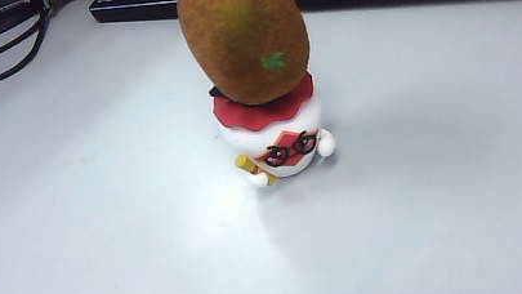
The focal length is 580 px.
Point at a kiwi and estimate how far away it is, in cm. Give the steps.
Location: (242, 23)
Edges: (193, 54), (294, 4)
Size in pixels = sqrt((294 - 193)**2 + (54 - 4)**2) = 113 px
Real size ~ 4.9 cm
Depth = focal length * real size / size in pixels = 580 * 4.9 / 113 = 25.2 cm
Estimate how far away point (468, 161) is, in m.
0.281
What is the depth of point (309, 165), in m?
0.306
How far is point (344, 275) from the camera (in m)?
0.249
